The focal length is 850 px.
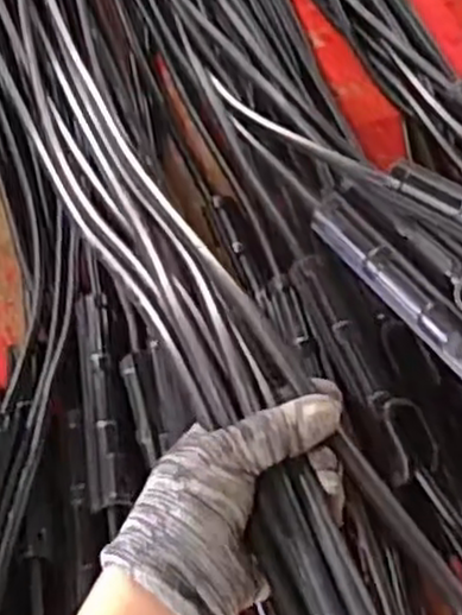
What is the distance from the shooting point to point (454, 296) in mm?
532

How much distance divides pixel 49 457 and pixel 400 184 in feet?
0.95

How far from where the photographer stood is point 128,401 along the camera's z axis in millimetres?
562

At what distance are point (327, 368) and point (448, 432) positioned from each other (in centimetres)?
8.6

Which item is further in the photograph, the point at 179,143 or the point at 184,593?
the point at 179,143

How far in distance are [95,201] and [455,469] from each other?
29.4 centimetres

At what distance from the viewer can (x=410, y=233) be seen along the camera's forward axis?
55.7 centimetres

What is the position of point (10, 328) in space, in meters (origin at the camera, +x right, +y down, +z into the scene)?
(-0.171, 0.016, 0.657)

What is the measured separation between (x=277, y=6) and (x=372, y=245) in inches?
11.75

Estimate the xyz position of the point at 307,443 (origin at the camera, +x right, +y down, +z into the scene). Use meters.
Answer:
(0.033, 0.059, 0.378)

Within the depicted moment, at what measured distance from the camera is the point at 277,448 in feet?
1.23

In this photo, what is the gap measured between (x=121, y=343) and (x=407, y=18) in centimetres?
37.9

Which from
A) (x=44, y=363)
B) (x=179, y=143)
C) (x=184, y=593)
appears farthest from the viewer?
(x=179, y=143)

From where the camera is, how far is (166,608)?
34.6 centimetres

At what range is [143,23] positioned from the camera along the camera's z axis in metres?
0.73

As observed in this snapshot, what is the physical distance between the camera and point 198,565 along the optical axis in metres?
0.35

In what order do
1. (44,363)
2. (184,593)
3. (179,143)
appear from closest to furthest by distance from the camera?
(184,593), (44,363), (179,143)

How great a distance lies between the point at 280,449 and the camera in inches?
14.78

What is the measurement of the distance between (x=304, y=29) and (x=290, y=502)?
0.50 meters

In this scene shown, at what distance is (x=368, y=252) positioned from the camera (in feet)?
1.83

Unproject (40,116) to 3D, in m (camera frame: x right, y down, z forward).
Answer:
(-0.149, -0.150, 0.652)
